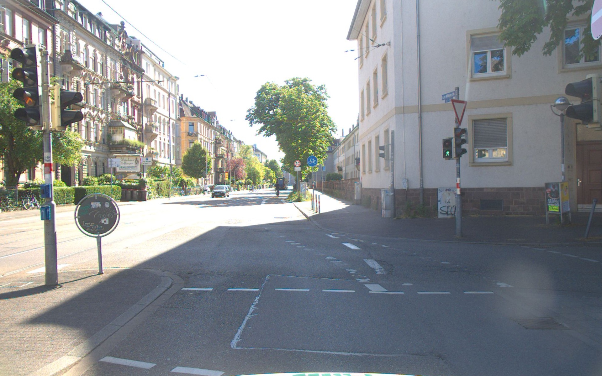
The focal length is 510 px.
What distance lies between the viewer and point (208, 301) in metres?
6.82

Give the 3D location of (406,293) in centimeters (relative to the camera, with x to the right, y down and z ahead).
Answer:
(147, 151, 739)

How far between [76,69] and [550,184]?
150ft

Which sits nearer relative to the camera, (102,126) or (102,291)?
(102,291)

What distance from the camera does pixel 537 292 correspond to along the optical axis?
7243 mm

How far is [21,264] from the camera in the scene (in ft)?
33.9

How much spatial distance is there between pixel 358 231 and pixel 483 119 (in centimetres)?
637

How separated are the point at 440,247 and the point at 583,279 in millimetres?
4464

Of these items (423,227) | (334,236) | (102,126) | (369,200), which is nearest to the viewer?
(334,236)

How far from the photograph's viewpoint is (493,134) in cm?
1823

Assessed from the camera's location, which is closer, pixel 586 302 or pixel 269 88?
pixel 586 302

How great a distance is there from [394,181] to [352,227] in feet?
9.57

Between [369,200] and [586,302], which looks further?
[369,200]

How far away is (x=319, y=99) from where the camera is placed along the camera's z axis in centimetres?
5902

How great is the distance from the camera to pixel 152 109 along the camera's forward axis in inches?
2966

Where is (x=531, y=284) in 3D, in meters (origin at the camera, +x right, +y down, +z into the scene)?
(3.48, 1.47, 7.80)

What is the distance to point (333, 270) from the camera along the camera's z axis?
8987mm

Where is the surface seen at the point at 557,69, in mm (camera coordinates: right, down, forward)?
(8763, -3832, 17620)

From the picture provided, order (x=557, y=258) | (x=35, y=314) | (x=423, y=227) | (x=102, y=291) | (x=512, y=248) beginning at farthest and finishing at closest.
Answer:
(x=423, y=227) → (x=512, y=248) → (x=557, y=258) → (x=102, y=291) → (x=35, y=314)

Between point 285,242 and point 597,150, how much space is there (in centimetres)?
1192

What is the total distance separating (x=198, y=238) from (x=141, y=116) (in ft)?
201

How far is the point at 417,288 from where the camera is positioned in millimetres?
7718

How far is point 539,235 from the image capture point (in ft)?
45.8
